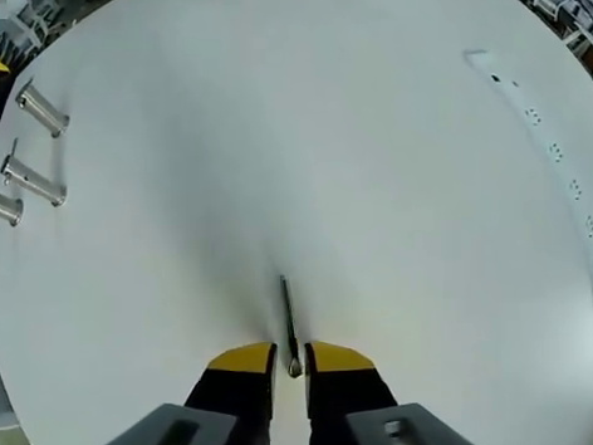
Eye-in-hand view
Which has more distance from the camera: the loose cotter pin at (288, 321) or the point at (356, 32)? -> The point at (356, 32)
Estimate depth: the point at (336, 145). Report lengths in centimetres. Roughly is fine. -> ~15cm
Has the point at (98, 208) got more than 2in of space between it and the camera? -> Yep
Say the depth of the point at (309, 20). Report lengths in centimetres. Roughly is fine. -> ~19cm
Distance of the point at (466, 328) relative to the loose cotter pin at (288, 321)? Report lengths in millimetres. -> ~102mm
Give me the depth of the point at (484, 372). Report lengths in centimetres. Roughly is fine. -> ~11cm
